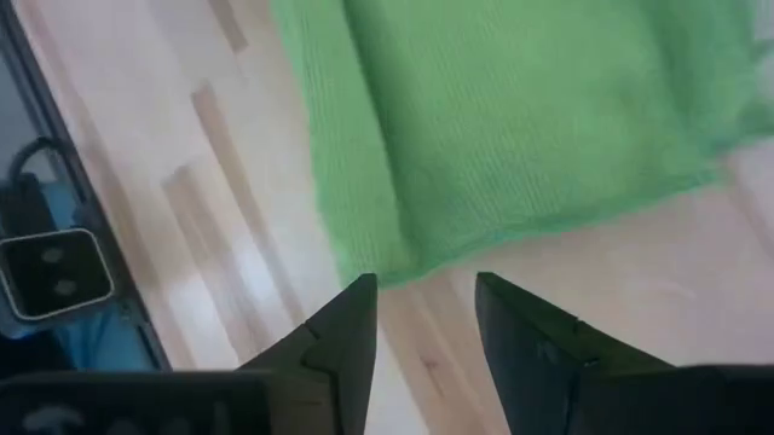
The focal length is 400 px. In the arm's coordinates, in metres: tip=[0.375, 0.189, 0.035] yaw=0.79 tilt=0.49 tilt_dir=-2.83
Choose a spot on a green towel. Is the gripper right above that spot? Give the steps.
Green towel: pixel (517, 115)
Spot straight below the gripper: (461, 259)
Gap right in the image ≈ 0.017 m
Gap up in the image ≈ 0.049 m
Image right, in the arm's axes = (cos(yaw), sin(yaw)) = (cos(0.79), sin(0.79)) = (0.704, 0.710)
Image up, in the arm's axes = (-sin(yaw), cos(yaw)) = (-0.710, 0.704)
Move = gap right · image right + gap up · image up = 0.017 · (0.704, 0.710) + 0.049 · (-0.710, 0.704) = (-0.023, 0.047) m
Target = tip + move = (0.375, 0.189) + (-0.023, 0.047) = (0.352, 0.236) m
Length of the move = √((-0.023)² + 0.047²) = 0.052 m
Lined up (within 0.02 m)? 0.052 ≥ 0.02, so no
